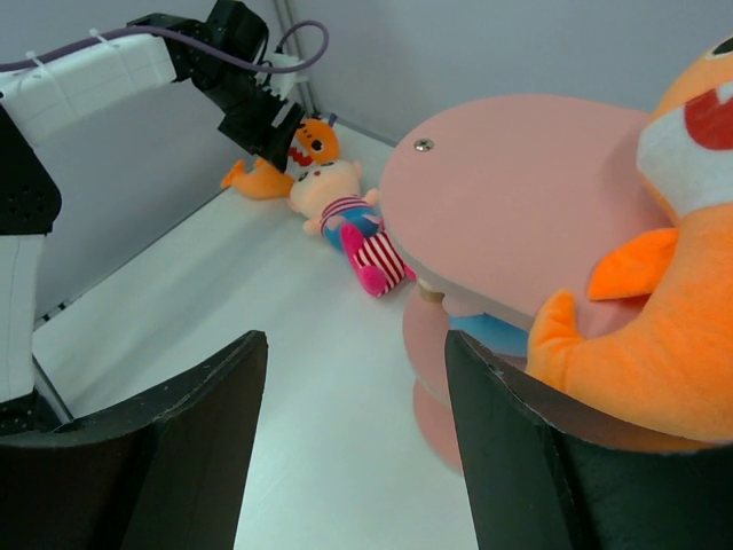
1. For this image, determine the depth of pixel <712, 80>.
Around 17.9 cm.
2. What's nearer the camera in this picture, pixel <569, 172> or pixel <267, 460>?
Pixel <569, 172>.
3. What distance separates pixel <58, 346> from the camera?
Around 70.2 cm.
4. Quick check: how far is pixel <449, 495> from pixel <410, 406>?
Around 11.1 cm.
5. Pixel <410, 406> — depth?
Around 56.1 cm.
